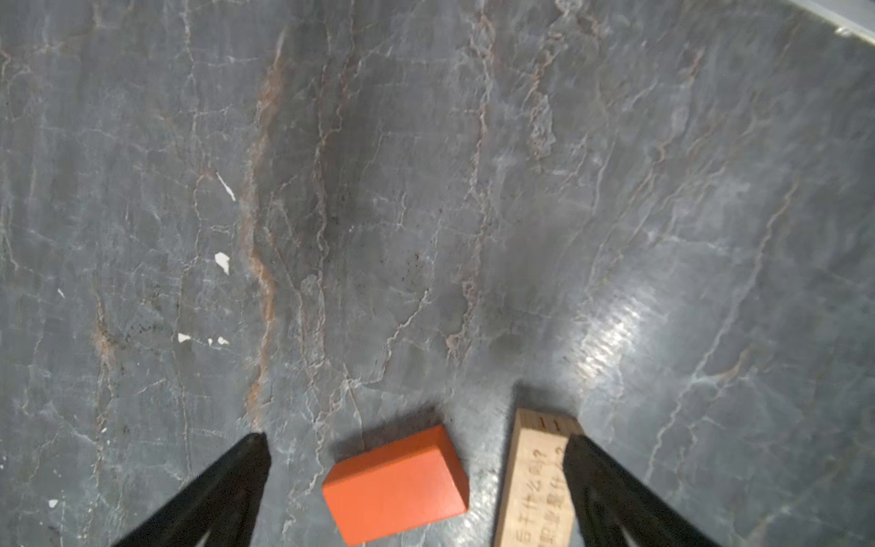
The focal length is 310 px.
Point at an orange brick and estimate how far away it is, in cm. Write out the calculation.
Location: (396, 488)
Endpoints: (331, 513), (460, 465)
Span in the image = √((460 − 331)² + (513 − 465)²) = 138 px
Actual span ≈ 6.3 cm
Distance = focal length × actual span ÷ span in the image = 310 × 6.3 ÷ 138 = 14.2 cm
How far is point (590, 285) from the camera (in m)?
0.120
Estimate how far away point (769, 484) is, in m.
0.114
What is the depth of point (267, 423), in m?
0.158
